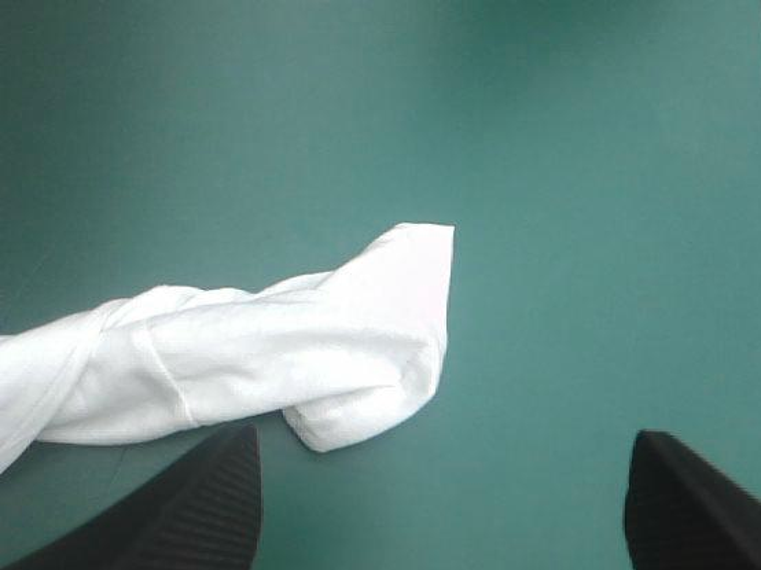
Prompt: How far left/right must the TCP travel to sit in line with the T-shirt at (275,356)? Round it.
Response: Left: 0.08 m

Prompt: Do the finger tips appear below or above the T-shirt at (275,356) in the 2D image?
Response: Below

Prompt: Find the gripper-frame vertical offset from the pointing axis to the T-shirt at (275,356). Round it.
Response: Down: 0.06 m

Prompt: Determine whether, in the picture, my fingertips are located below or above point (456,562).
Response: Above

